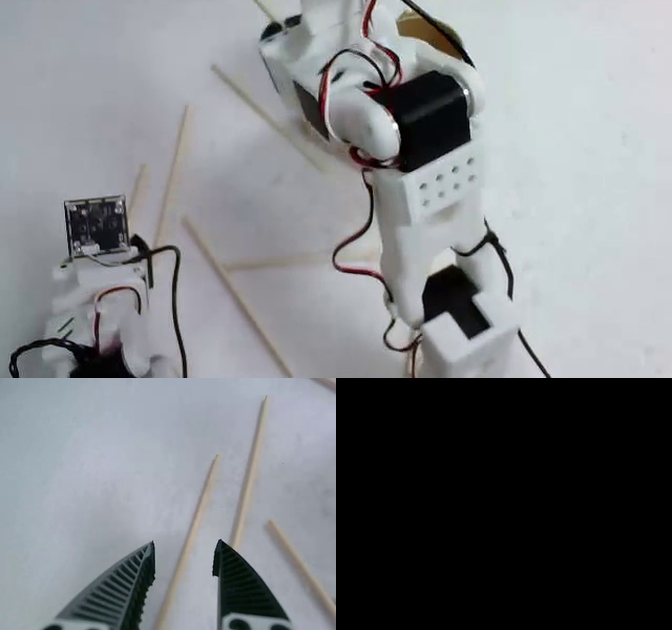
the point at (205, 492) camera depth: 21.2 centimetres
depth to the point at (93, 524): 22.7 centimetres
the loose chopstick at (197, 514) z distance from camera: 20.4 centimetres
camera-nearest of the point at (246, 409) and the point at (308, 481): the point at (308, 481)
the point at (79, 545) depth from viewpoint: 22.1 centimetres
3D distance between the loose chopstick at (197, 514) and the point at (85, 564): 10.7 centimetres
